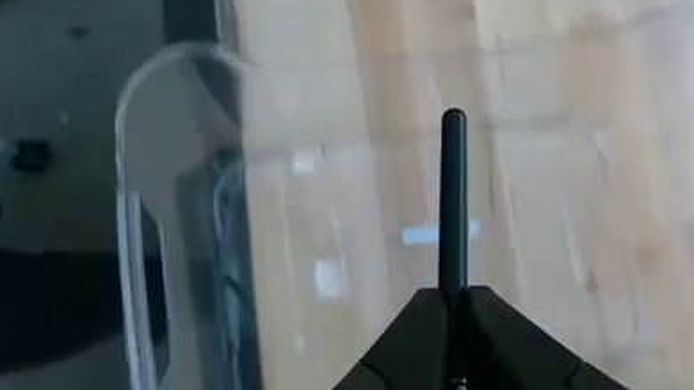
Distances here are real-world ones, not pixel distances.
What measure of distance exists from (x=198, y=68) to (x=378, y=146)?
0.336 ft

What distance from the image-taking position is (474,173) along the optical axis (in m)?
0.323

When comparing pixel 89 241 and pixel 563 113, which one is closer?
pixel 563 113

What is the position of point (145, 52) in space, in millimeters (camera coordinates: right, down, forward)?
(-389, -276, 1193)

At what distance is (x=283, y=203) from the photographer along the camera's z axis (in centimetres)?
31.6

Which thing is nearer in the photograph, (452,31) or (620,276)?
(620,276)

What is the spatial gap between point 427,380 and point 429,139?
265 mm

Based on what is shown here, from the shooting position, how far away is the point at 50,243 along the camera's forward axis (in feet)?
3.600

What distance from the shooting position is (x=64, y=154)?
1141mm

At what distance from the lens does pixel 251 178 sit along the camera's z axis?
1.044 feet

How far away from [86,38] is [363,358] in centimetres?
126.9

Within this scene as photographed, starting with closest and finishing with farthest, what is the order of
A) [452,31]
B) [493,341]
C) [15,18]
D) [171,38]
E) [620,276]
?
[493,341]
[171,38]
[620,276]
[452,31]
[15,18]

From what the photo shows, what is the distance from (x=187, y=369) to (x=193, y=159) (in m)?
0.106

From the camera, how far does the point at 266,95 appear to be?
0.329m

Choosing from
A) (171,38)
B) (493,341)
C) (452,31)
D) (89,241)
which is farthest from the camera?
(89,241)

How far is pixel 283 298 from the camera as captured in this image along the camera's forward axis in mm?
304

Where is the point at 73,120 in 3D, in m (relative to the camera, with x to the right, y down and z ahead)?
(-0.510, -0.139, 1.157)

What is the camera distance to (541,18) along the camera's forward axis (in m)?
0.346

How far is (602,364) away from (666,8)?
22.6cm

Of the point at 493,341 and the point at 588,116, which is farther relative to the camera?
the point at 588,116

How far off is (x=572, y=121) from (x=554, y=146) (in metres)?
0.020

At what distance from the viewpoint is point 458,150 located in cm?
11.4

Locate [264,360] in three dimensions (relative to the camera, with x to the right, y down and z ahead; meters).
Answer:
(-0.041, 0.084, 0.297)
